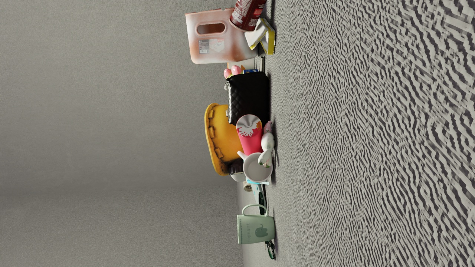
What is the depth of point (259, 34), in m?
0.87
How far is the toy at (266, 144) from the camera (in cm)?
88.9
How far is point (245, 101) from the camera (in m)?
0.94
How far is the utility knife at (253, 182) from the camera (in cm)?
111.9
